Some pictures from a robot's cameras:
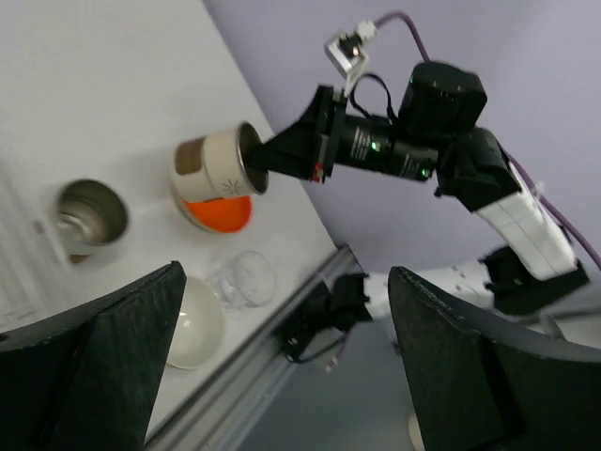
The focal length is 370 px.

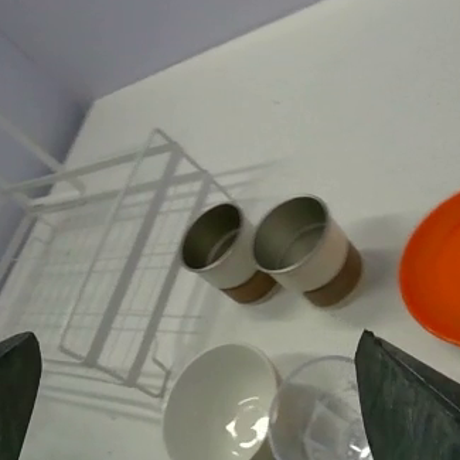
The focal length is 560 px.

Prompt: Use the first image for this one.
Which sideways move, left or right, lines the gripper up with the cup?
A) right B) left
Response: B) left

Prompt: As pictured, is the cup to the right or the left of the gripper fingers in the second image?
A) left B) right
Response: B) right

